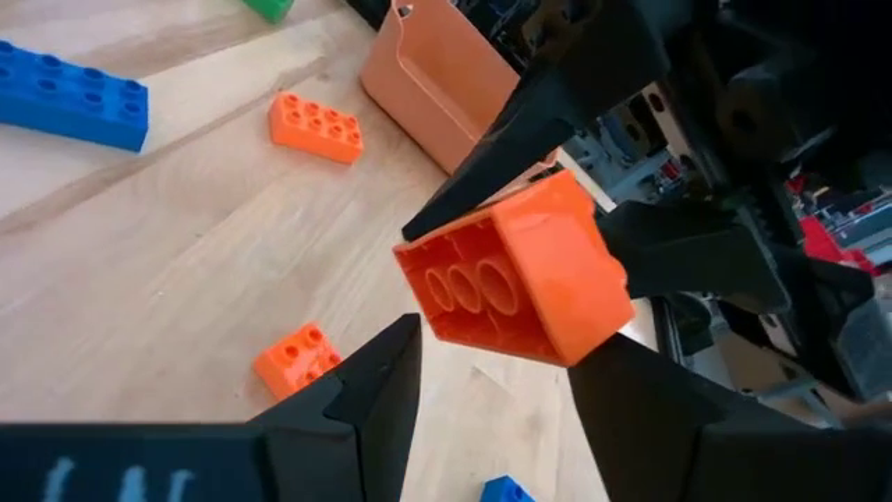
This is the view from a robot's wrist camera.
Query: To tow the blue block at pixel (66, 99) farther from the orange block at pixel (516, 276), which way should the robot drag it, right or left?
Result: left
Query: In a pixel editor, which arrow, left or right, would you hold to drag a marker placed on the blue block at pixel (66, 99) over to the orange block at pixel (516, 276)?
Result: right
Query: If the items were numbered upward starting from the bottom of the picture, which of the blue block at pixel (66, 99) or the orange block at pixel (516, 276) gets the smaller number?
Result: the orange block
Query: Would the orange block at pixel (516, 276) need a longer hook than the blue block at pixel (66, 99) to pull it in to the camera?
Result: no
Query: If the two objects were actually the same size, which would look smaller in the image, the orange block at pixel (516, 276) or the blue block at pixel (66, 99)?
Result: the blue block
